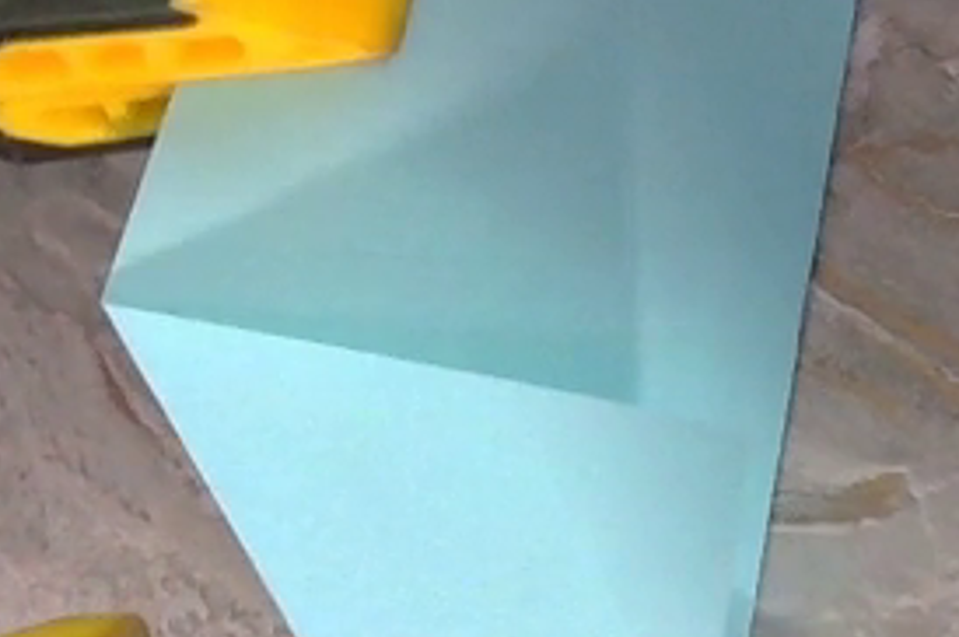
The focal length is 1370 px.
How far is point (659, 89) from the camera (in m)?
0.221
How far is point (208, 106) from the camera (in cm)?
20.7
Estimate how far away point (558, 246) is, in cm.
20.8
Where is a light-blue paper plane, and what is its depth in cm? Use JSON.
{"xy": [453, 299], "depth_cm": 20.2}
